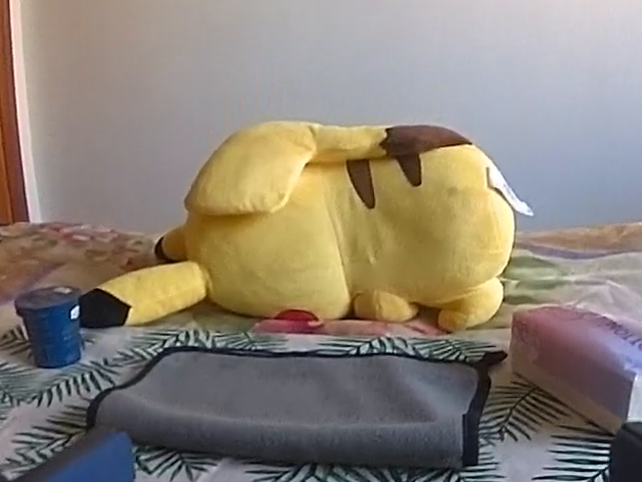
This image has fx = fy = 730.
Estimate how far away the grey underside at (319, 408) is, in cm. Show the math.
Physical size: about 27.9 cm
Edges: (98, 403), (467, 412)
Apparent size = sqrt((467 - 98)^2 + (412 - 403)^2) = 369 px
Depth = focal length * physical size / apparent size = 730 * 27.9 / 369 = 55.2 cm
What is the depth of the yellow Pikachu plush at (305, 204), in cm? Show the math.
Physical size: about 21.5 cm
Edges: (305, 309), (306, 122)
Apparent size = sqrt((306 - 305)^2 + (309 - 122)^2) = 187 px
Depth = focal length * physical size / apparent size = 730 * 21.5 / 187 = 83.9 cm
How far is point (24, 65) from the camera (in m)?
1.938
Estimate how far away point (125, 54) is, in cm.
187.7
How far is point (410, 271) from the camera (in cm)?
79.5
